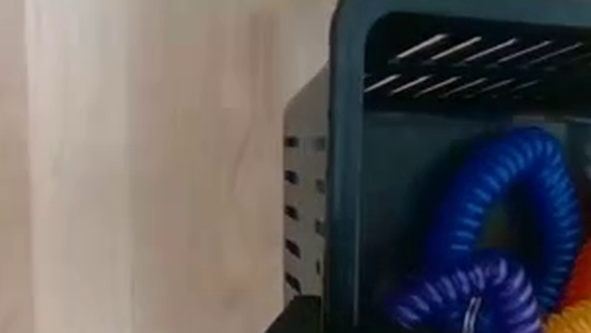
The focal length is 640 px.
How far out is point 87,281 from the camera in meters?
0.30

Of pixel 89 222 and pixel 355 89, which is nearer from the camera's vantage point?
pixel 355 89

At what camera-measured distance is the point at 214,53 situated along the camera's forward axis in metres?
0.33

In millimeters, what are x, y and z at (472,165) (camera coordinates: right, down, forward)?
(51, 0, 187)

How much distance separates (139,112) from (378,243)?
0.555ft

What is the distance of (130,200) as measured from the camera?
0.31 metres

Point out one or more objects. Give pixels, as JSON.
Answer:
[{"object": "black mesh bin", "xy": [556, 73]}]

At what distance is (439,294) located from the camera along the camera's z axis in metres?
0.15

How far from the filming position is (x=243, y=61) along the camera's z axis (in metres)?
0.34

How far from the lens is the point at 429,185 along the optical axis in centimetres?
19.4

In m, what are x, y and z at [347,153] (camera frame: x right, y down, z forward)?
(0.008, -0.002, 0.094)

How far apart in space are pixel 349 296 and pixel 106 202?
9.35 inches

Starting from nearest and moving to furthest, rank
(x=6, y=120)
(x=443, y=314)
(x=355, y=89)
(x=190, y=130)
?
(x=355, y=89)
(x=443, y=314)
(x=6, y=120)
(x=190, y=130)

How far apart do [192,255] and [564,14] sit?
248 millimetres

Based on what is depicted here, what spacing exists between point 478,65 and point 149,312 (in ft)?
0.75

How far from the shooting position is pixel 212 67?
328 millimetres

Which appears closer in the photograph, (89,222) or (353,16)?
(353,16)

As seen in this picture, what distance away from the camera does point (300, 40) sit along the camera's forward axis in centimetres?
34.7
